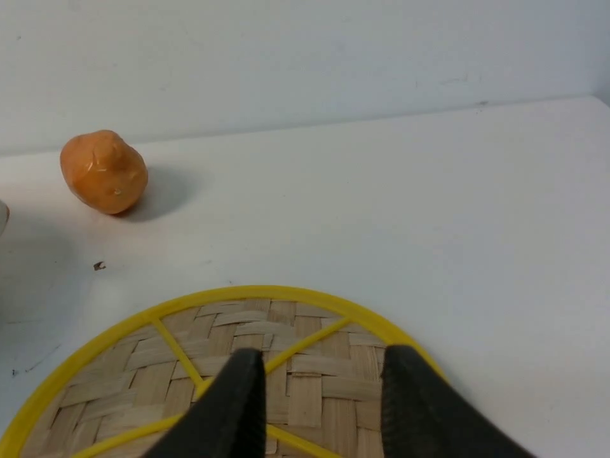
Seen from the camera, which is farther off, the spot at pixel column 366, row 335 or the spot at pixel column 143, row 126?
spot at pixel column 143, row 126
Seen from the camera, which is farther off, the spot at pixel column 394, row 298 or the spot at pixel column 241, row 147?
spot at pixel column 241, row 147
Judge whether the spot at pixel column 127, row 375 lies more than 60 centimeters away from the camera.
No.
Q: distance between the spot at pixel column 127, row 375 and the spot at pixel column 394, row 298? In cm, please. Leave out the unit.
16
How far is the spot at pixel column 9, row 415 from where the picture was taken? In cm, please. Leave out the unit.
31
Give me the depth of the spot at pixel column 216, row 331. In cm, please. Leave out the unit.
31
